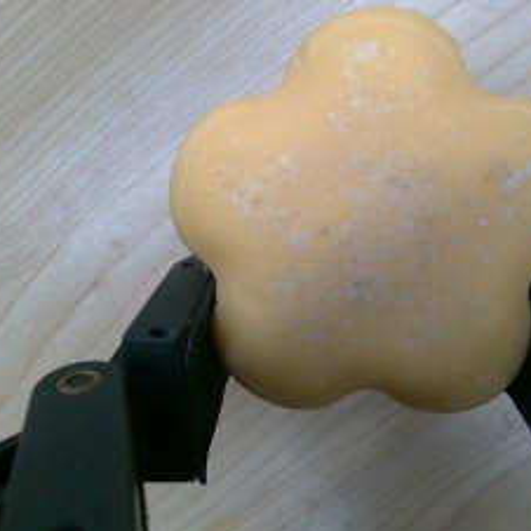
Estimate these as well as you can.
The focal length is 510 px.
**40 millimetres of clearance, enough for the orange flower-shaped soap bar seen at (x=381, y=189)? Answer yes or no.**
No

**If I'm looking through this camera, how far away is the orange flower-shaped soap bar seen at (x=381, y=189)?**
The camera is 6.1 centimetres from the orange flower-shaped soap bar seen at (x=381, y=189).

